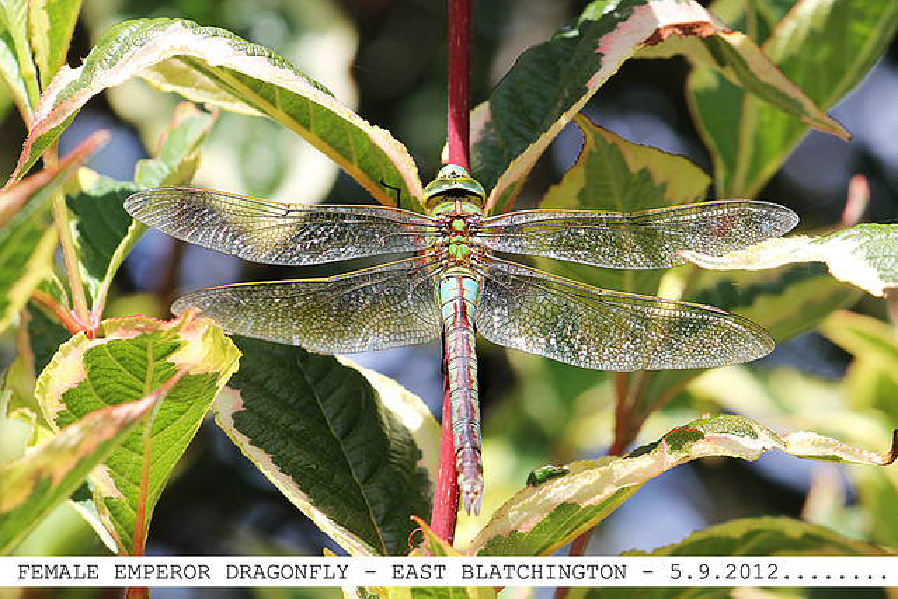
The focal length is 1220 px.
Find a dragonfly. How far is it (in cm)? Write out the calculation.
Position in the image: (467, 282)
Opposite edges: (125, 204), (771, 338)
Span in pixels = √((771 - 125)² + (338 - 204)²) = 660 px
Actual span ≈ 11.1 cm
Depth = focal length × actual span / span in pixels = 1220 × 11.1 / 660 = 20.5 cm
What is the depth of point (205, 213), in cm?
19.8
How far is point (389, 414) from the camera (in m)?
0.189
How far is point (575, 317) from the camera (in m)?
0.208
